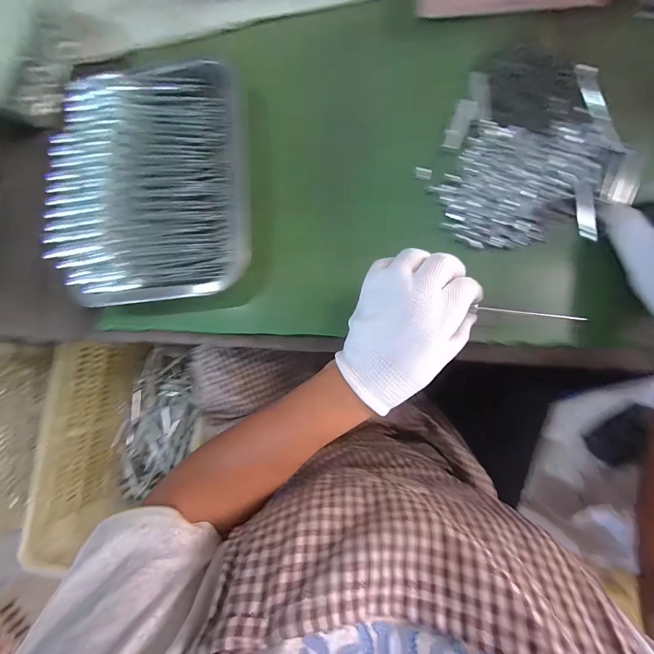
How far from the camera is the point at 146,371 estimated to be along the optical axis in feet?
2.830

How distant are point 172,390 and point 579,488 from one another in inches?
35.80

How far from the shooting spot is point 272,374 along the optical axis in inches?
17.06

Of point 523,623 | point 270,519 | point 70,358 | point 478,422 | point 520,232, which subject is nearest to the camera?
point 523,623

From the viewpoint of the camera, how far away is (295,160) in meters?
0.334

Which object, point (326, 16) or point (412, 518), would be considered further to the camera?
point (326, 16)

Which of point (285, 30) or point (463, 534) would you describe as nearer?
point (463, 534)

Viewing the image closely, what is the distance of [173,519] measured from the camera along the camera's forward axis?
0.782ft

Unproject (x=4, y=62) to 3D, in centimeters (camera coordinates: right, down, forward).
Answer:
(-32.8, -26.9, 30.7)

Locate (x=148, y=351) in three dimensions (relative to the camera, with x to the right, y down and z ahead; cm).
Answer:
(-50.4, 6.8, 85.4)

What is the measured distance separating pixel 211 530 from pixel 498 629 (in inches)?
8.14

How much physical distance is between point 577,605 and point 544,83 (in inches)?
16.89

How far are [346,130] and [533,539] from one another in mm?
419

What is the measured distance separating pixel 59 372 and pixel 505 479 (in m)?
0.872

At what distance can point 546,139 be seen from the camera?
11.46 inches

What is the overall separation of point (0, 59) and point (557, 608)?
0.650 metres

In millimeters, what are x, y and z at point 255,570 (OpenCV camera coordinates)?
(-45, 154, 191)

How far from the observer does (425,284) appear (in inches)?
8.47

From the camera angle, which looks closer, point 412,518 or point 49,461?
point 412,518

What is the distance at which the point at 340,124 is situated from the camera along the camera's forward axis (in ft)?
1.122

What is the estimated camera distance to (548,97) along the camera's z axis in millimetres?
297

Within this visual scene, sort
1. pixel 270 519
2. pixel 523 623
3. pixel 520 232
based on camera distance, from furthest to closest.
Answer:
pixel 520 232 > pixel 270 519 > pixel 523 623

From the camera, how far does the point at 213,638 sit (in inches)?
6.29
